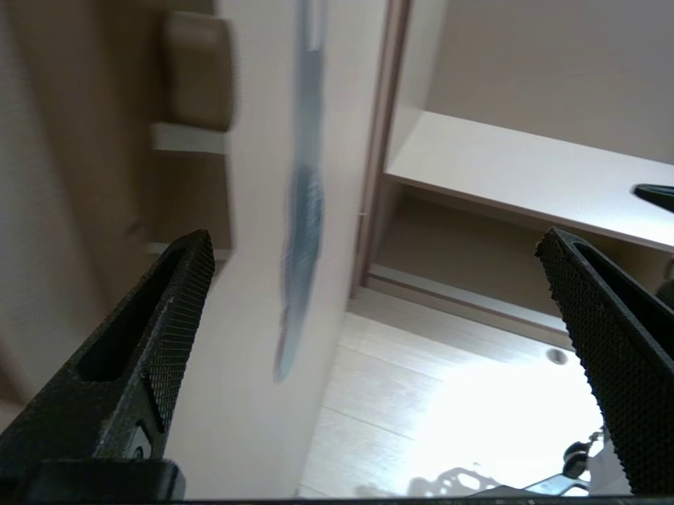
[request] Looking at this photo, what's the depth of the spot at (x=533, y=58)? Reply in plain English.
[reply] Roughly 130.4 centimetres from the viewpoint.
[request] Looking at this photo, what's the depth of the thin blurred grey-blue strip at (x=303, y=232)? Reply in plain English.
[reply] I'd say 61.8 centimetres.
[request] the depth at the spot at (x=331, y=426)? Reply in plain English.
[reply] Roughly 102.5 centimetres from the viewpoint.
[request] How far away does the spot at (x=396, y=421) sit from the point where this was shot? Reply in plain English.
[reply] Estimated at 106.6 centimetres.
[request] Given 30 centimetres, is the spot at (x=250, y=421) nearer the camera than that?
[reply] no
